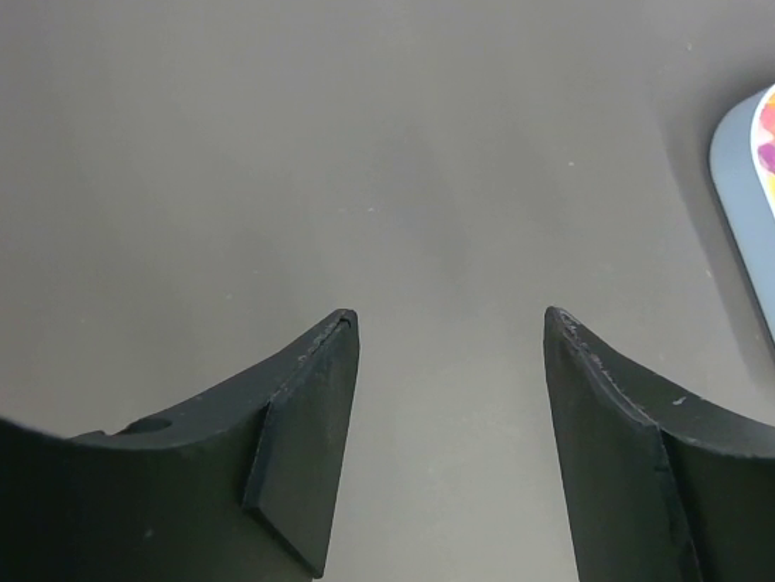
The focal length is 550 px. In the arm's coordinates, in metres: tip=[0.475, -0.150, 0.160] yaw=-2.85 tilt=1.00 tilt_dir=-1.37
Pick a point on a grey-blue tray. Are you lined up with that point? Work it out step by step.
Grey-blue tray: pixel (750, 214)
Spot straight below the gripper: (415, 320)
Gap right in the image ≈ 0.178 m
Gap up in the image ≈ 0.057 m
Image right, in the arm's axes = (cos(yaw), sin(yaw)) = (cos(-2.85), sin(-2.85)) = (-0.958, -0.287)
Image up, in the arm's axes = (-sin(yaw), cos(yaw)) = (0.287, -0.958)
Move = gap right × image right + gap up × image up = 0.178 × (-0.958, -0.287) + 0.057 × (0.287, -0.958) = (-0.154, -0.106) m
Goal = tip + move = (0.475, -0.150) + (-0.154, -0.106) = (0.321, -0.256) m
Distance to move = √((-0.154)² + (-0.106)²) = 0.187 m
Lined up (within 0.02 m)? 0.187 ≥ 0.02, so no
